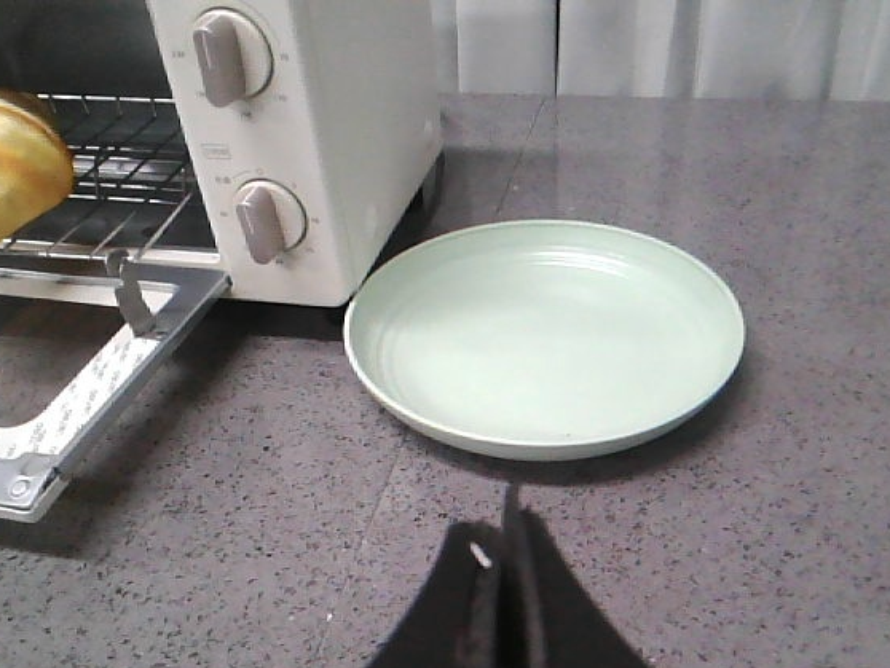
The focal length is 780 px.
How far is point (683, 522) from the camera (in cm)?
31.5
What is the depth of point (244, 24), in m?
0.320
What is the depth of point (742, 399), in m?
0.373
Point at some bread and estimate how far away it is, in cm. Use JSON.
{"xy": [26, 163], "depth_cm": 37.0}
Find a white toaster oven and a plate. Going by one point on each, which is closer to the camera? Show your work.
White toaster oven: at (255, 142), depth ~ 35.3 cm
Plate: at (522, 338), depth ~ 41.5 cm
Comparison: 35.3 < 41.5
Answer: white toaster oven
